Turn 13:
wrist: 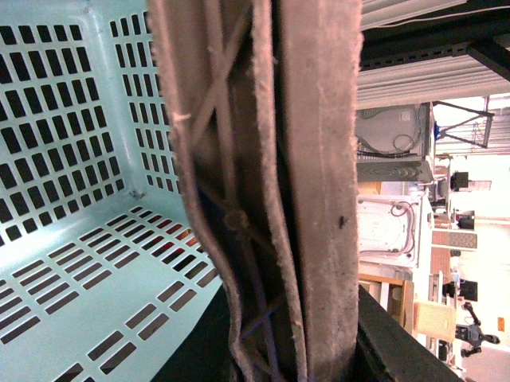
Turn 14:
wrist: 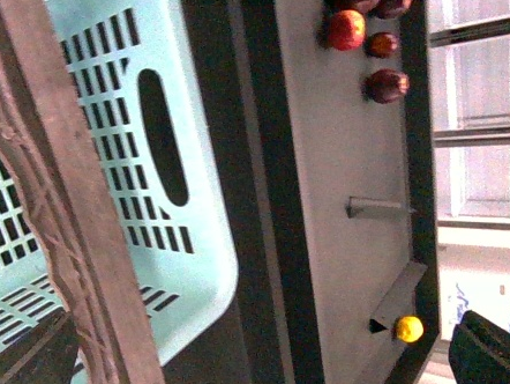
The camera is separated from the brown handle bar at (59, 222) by 0.137 metres.
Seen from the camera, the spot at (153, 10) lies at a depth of 0.325 metres.
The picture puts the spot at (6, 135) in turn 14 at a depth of 0.129 metres.
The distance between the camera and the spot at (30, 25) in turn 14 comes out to 0.127 metres.
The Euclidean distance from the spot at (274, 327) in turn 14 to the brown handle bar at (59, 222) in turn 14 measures 0.578 metres.
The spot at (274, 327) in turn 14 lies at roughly 0.675 metres from the camera.
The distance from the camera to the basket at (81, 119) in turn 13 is 0.306 metres.
